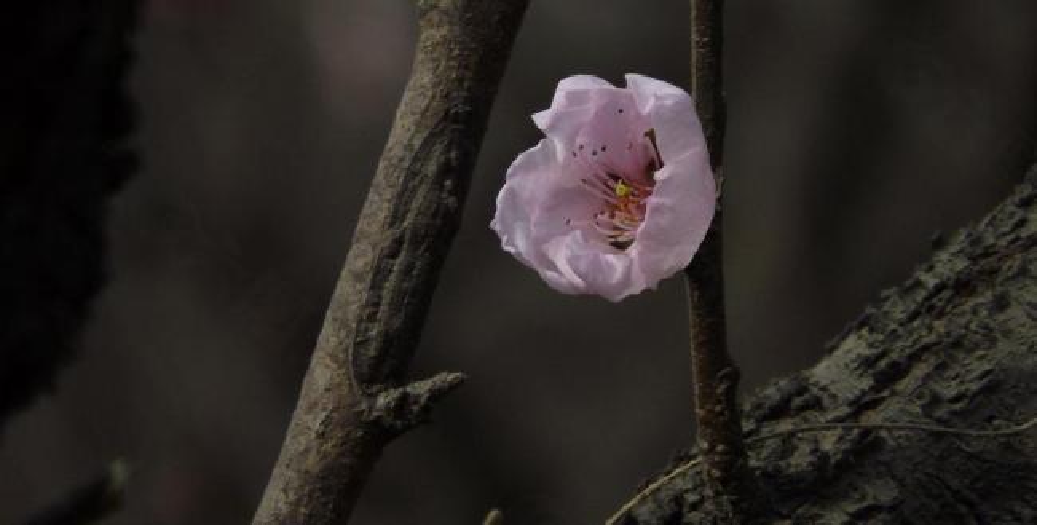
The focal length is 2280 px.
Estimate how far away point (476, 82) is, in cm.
37.4
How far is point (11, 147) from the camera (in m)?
0.26
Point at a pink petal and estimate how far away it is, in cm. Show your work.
Position in the image: (675, 217)
Endpoints: (650, 284), (702, 150)
Size in the image = sqrt((702 - 650)^2 + (284 - 150)^2) = 144 px
True size: about 2.2 cm
Distance = focal length * true size / size in the image = 2280 * 2.2 / 144 = 34.8 cm
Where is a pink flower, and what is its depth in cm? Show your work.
Position in the image: (610, 189)
Endpoints: (548, 283), (677, 88)
Size in the image = sqrt((677 - 548)^2 + (283 - 88)^2) = 234 px
True size: about 3.6 cm
Distance = focal length * true size / size in the image = 2280 * 3.6 / 234 = 35.1 cm
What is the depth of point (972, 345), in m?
0.38
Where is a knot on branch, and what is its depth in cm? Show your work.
Position in the image: (410, 402)
Endpoints: (372, 422), (465, 375)
Size in the image = sqrt((465 - 372)^2 + (422 - 375)^2) = 104 px
True size: about 1.6 cm
Distance = focal length * true size / size in the image = 2280 * 1.6 / 104 = 35.1 cm
